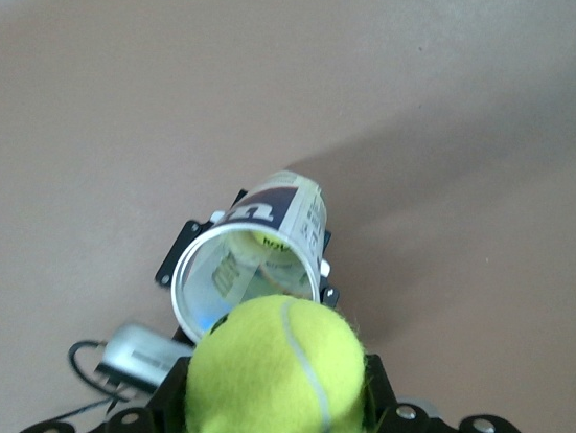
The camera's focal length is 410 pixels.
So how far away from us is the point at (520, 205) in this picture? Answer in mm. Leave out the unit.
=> 371
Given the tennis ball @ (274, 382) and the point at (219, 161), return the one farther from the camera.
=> point at (219, 161)
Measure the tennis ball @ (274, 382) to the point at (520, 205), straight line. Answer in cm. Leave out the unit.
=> 34.2
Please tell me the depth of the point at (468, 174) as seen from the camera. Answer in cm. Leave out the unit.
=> 37.1
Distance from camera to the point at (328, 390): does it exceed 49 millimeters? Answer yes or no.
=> yes
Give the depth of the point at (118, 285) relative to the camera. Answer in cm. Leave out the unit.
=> 44.2
